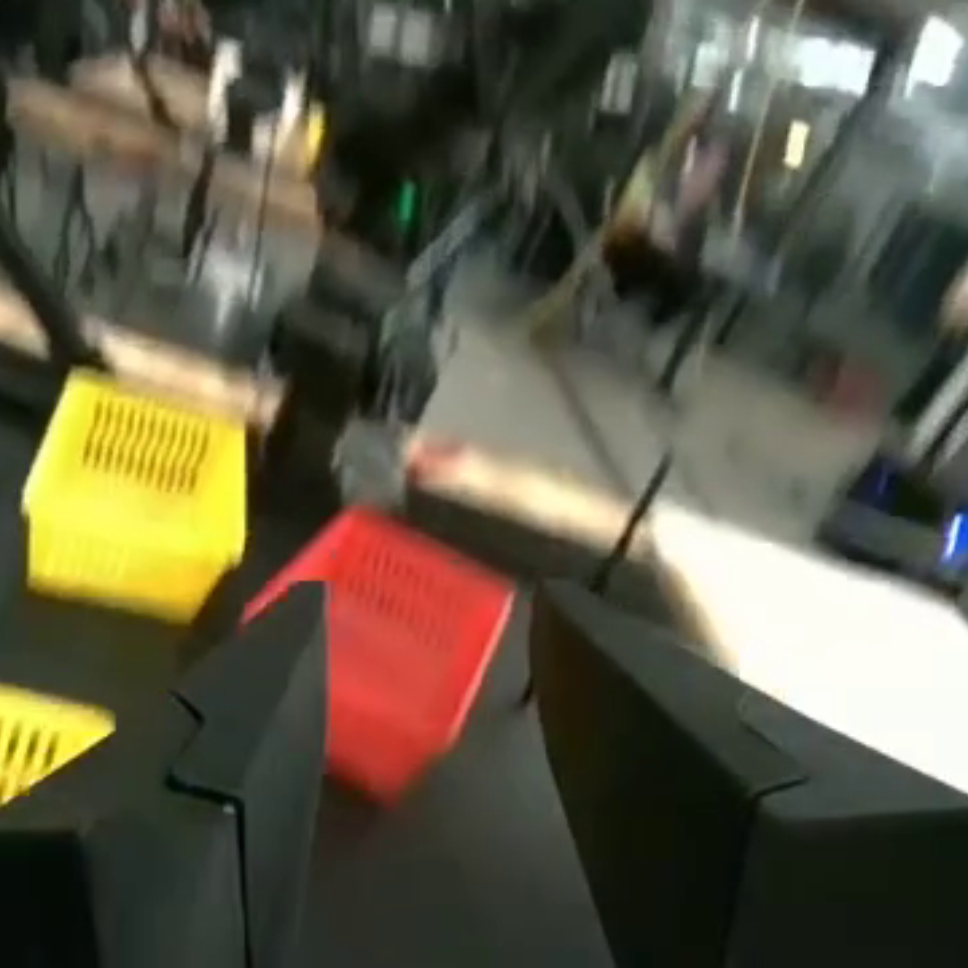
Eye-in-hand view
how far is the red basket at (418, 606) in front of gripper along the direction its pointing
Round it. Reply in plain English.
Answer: Looking down the gripper's axis, the fingertips are behind the red basket at (418, 606) by 38 cm.
